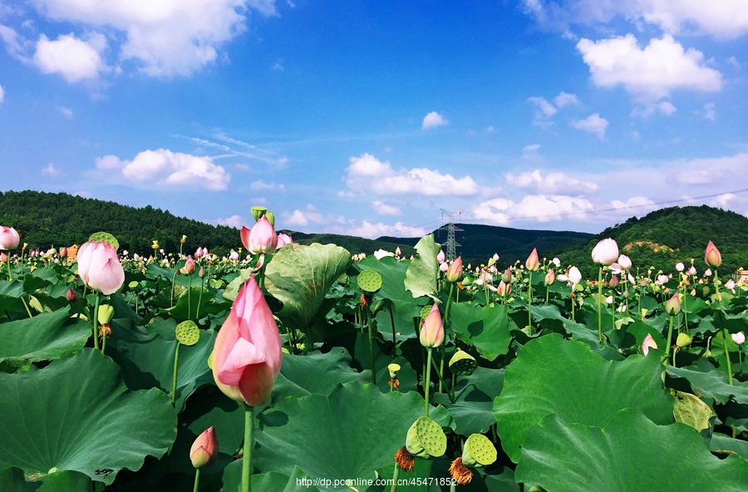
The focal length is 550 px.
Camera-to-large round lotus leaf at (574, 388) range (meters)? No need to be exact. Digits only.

1.6

